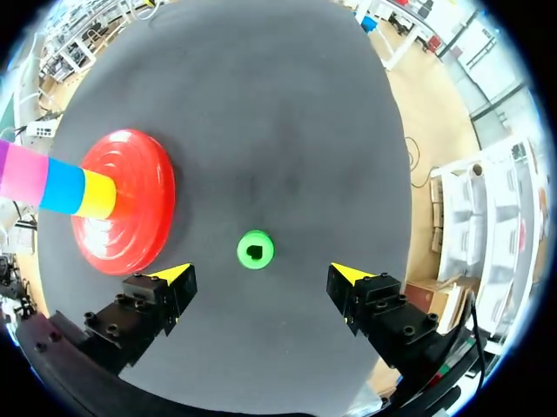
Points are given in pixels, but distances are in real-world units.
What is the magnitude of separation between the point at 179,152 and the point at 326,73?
20.9 centimetres

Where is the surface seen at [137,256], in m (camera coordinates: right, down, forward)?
(-0.130, 0.053, 0.143)

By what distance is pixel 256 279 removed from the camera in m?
0.162

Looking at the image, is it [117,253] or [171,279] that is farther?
[117,253]

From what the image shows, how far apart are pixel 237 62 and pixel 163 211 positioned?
20.9 centimetres

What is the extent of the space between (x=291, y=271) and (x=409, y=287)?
1.273 meters

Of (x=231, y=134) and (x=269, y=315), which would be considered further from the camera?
(x=231, y=134)

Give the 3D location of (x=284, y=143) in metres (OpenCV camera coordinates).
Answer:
(0.016, -0.060, 0.177)

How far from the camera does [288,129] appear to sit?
180mm

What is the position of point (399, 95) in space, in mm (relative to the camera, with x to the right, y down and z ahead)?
(1136, -936, 1077)

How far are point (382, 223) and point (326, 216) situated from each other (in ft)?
0.217

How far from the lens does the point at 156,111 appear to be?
18.1 cm

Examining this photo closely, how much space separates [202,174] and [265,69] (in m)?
0.157

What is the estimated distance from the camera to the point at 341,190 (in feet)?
0.565

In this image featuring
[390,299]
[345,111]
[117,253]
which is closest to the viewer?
[390,299]

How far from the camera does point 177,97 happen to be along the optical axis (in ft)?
0.603

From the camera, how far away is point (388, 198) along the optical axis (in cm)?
17.1

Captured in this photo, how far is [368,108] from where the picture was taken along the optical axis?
7.27 inches

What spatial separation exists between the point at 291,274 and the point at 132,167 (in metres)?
0.191

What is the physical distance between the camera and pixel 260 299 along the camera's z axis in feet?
0.523

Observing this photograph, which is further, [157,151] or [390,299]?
[157,151]

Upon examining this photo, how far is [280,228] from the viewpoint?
16.8cm

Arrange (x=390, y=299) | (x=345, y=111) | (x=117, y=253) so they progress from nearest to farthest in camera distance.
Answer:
1. (x=390, y=299)
2. (x=117, y=253)
3. (x=345, y=111)
